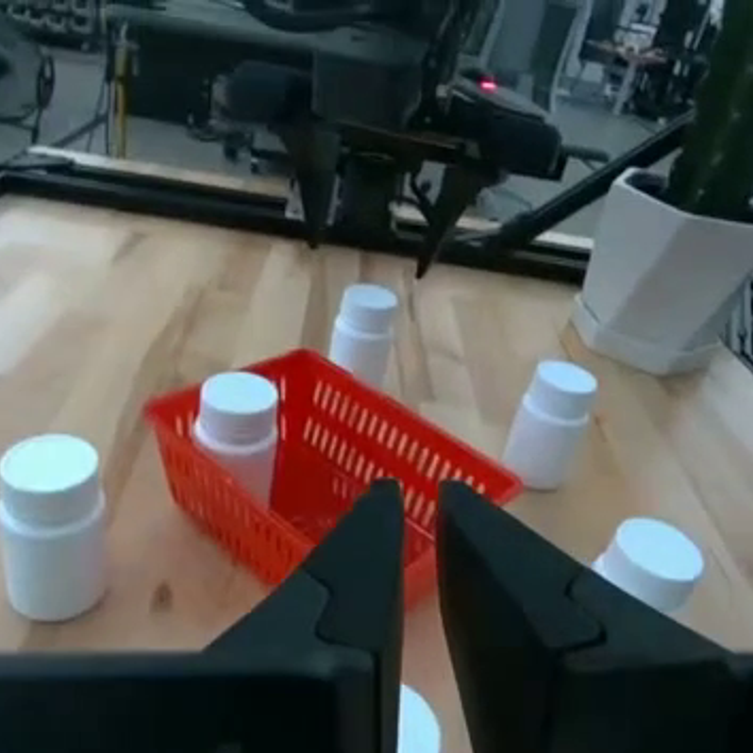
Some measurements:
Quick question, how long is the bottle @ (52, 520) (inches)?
Around 3.0 inches long.
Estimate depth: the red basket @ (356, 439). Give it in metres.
I'd say 0.385 metres.
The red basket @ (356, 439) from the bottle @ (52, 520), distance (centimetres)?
Close to 17.3 centimetres.
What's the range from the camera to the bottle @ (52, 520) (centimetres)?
Estimated at 25.5 centimetres.
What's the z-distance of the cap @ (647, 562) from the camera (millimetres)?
That's 272 millimetres.
